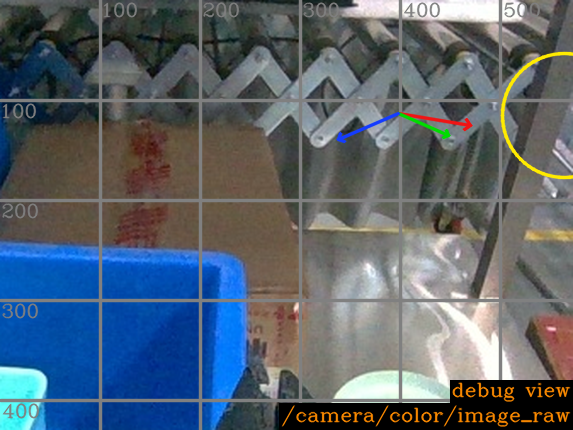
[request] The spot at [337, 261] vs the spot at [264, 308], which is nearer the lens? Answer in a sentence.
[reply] Measured from the camera, the closer of the spot at [337, 261] and the spot at [264, 308] is the spot at [264, 308].
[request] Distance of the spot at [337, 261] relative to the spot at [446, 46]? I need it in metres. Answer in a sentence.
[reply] The segment joining the spot at [446, 46] and the spot at [337, 261] has a length of 0.39 m.
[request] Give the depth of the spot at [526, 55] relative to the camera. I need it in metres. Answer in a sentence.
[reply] In camera coordinates, the spot at [526, 55] has a depth of 1.12 m.
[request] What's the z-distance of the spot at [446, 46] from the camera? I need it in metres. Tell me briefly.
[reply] The depth at the spot at [446, 46] is 1.14 m.
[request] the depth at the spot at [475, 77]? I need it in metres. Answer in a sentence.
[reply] The camera's distance to the spot at [475, 77] comes out to 1.11 m.
